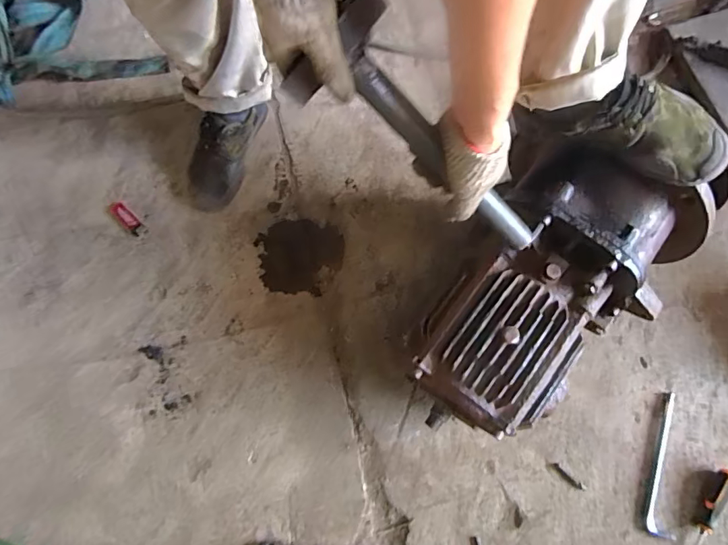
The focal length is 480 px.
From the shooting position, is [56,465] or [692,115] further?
[56,465]

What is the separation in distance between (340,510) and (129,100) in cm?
86.5

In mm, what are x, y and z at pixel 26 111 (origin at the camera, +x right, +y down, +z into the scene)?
(-644, -307, 973)

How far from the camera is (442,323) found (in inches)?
24.60

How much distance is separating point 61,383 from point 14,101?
0.547 meters

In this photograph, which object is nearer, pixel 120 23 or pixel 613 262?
pixel 613 262

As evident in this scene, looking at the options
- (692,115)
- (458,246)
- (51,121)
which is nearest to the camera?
(692,115)

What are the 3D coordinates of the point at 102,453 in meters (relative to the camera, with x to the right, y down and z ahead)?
(-0.428, 0.298, 0.802)

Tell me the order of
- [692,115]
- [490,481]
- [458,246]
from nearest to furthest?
[692,115], [490,481], [458,246]

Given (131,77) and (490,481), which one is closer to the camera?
(490,481)

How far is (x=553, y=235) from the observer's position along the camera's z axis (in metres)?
0.602

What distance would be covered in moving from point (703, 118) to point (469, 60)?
0.313m

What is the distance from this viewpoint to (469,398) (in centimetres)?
59.0

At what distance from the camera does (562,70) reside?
17.89 inches

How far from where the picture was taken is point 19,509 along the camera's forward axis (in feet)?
2.563

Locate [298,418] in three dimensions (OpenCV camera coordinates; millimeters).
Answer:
(-108, 246, 800)

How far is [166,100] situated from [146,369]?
52.7 centimetres

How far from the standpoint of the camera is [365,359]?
2.672 ft

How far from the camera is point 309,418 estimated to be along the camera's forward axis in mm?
798

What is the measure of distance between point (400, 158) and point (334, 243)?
0.208 m

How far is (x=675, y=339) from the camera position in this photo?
0.795m

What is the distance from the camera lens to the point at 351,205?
894 millimetres

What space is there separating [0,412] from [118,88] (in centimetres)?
63.2
